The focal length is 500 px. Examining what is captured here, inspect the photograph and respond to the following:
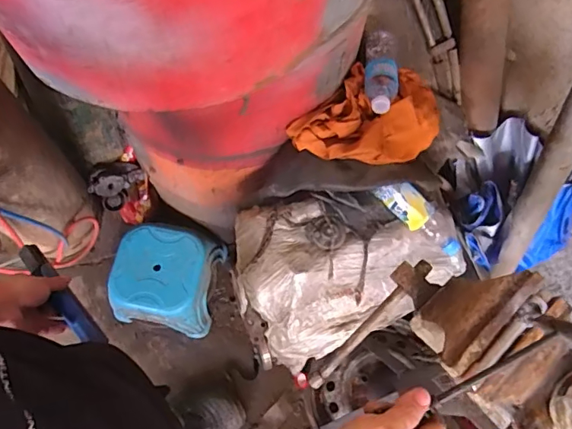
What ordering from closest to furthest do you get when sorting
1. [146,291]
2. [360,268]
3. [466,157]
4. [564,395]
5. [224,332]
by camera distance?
[564,395]
[360,268]
[466,157]
[146,291]
[224,332]

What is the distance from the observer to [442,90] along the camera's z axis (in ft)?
3.550

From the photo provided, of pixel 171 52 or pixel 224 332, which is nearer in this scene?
pixel 171 52

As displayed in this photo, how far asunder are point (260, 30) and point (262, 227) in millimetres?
473

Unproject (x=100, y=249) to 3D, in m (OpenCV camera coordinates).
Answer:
(-0.574, 0.110, 1.538)

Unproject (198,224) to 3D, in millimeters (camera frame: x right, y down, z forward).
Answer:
(-257, 28, 1449)

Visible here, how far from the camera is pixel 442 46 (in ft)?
3.402

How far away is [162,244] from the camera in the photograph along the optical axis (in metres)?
1.334

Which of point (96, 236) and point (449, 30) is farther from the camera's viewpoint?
point (96, 236)

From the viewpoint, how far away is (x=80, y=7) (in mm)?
486

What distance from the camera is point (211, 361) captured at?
4.770ft

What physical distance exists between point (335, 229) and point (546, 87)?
54.3 cm

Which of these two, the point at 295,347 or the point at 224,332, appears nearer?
the point at 295,347

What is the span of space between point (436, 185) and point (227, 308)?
0.788 metres

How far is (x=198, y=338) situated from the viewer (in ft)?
4.796

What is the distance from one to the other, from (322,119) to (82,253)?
933 millimetres

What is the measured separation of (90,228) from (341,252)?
877 mm

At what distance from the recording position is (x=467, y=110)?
1119 millimetres

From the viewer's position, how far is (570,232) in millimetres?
1125

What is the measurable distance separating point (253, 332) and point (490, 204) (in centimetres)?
57.3

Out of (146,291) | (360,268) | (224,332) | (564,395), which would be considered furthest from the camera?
(224,332)

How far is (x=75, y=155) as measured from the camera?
1399 mm

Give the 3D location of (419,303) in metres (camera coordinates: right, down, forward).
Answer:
(0.178, 0.119, 0.660)
